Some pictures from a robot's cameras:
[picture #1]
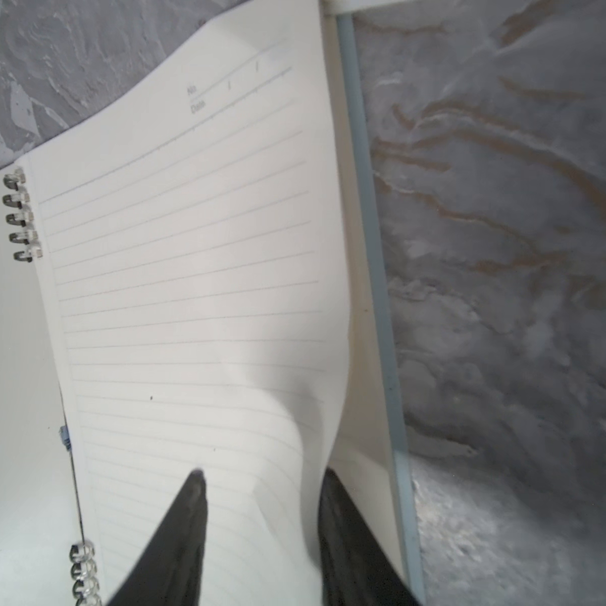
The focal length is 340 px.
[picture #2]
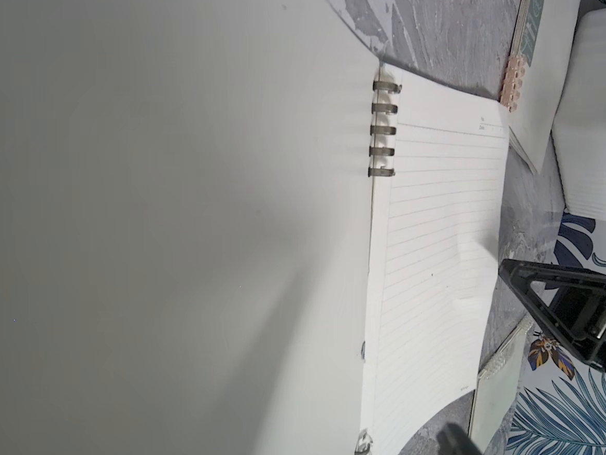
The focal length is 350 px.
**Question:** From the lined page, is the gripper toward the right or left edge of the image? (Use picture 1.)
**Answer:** Right.

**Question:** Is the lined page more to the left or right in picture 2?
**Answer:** Right.

